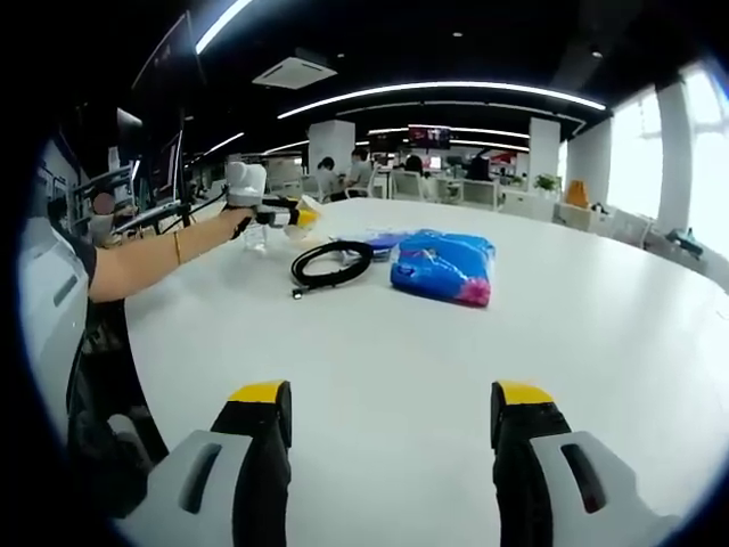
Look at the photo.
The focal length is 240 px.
depth reading for pixel <590, 311>	264 millimetres.
pixel <379, 482> depth value	106 millimetres.
distance from camera to pixel <337, 105>	4148 millimetres.
pixel <509, 229> depth from viewpoint	702 millimetres.
